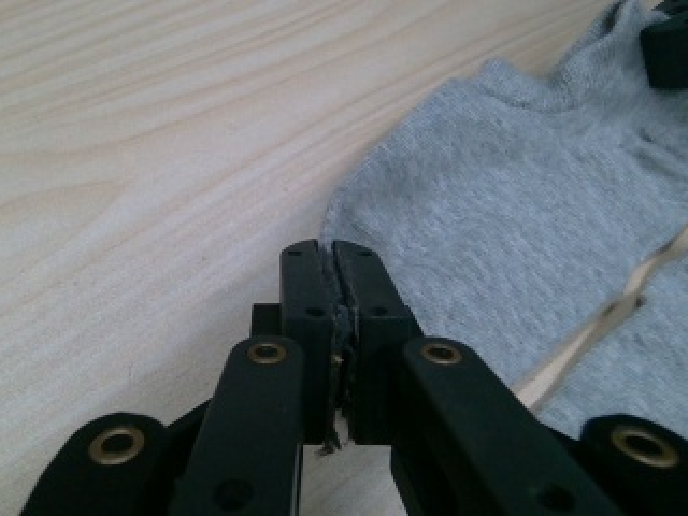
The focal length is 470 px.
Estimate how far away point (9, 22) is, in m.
0.156
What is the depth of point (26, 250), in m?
0.119
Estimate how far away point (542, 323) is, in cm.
10.8
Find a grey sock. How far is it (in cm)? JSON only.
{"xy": [538, 177], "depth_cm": 14.1}
